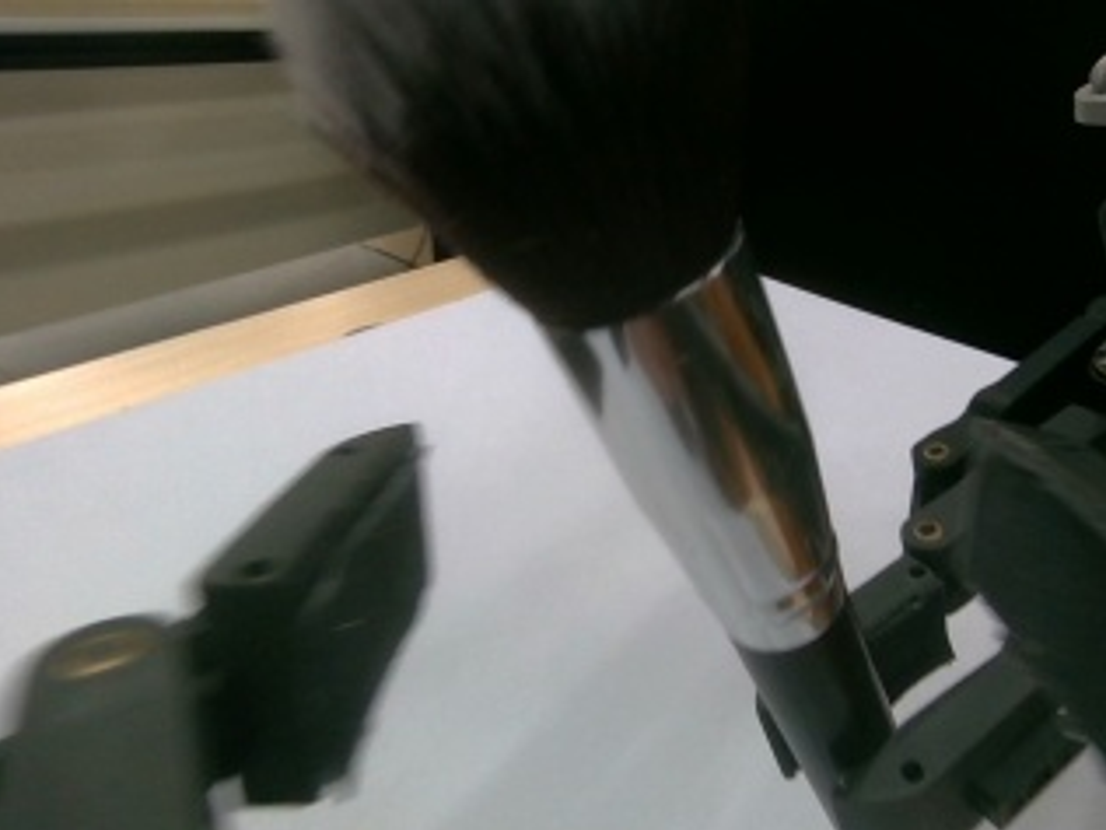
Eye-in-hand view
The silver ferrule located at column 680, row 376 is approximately 2 cm in width.
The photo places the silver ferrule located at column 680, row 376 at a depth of 7 cm.
